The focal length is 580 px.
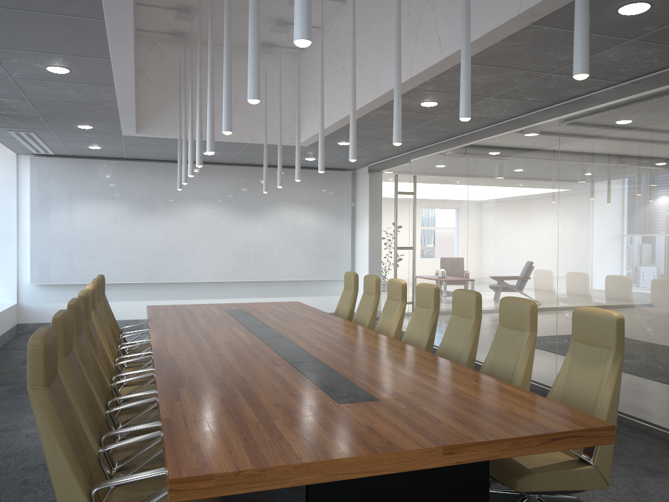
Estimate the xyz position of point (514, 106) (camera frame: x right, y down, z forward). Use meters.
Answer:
(2.18, -1.74, 7.02)

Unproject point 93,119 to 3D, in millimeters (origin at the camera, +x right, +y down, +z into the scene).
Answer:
(-3292, -1800, 7922)

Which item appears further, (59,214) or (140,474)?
(59,214)

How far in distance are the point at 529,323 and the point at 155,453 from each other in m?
2.96

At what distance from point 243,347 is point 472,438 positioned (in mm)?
2822

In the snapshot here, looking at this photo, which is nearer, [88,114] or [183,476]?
[183,476]

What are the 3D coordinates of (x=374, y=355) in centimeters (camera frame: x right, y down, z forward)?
(34, 89, 491)

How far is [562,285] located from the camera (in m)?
6.82

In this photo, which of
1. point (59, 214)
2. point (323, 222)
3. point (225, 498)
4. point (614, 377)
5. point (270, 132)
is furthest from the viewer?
point (323, 222)

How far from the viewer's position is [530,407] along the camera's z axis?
3412 mm

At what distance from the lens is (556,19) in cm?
425

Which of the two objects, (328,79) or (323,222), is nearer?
(328,79)

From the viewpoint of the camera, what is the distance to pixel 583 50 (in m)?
2.64

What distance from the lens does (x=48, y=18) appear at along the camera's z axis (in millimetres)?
4304

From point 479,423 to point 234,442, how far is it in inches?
50.8

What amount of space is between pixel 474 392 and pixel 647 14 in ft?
9.68

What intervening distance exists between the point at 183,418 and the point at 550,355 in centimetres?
519

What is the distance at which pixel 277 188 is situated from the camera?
12717mm

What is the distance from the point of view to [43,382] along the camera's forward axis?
2789 mm

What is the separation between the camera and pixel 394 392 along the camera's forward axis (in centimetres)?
373

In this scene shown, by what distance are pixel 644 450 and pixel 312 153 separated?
7.51 metres

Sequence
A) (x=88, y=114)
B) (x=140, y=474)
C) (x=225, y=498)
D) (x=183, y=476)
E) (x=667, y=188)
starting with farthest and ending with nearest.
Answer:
(x=88, y=114) > (x=667, y=188) > (x=225, y=498) > (x=140, y=474) > (x=183, y=476)

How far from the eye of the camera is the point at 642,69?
5.47 meters
